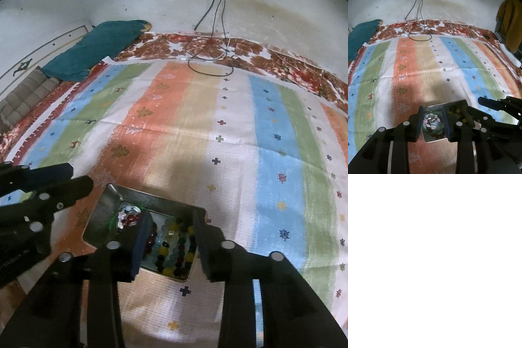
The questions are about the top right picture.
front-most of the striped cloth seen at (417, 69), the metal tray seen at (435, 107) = metal tray
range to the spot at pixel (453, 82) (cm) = 34.4
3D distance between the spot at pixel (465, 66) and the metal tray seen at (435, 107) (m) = 0.302
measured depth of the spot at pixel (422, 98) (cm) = 28.7
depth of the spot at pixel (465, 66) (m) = 0.411
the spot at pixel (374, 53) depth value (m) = 0.409
